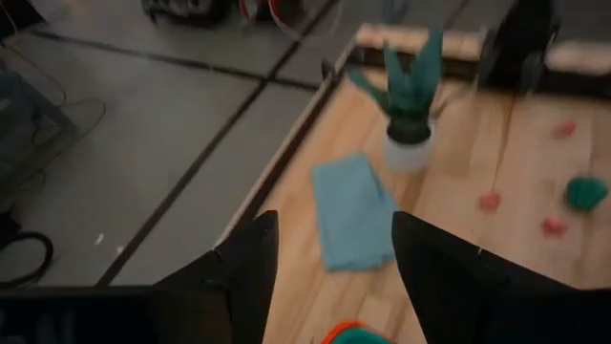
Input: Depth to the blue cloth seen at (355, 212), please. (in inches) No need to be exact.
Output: The camera is 22 inches from the blue cloth seen at (355, 212).
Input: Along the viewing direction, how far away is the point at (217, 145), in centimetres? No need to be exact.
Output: About 196 centimetres from the camera.
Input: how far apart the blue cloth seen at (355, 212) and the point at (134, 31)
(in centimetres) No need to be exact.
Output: Around 353 centimetres.
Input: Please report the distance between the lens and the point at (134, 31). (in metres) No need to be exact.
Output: The camera is 3.14 metres from the point at (134, 31).
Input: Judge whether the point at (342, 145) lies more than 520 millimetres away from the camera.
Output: yep
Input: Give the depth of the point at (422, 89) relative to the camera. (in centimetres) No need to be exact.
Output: 51 centimetres, roughly.
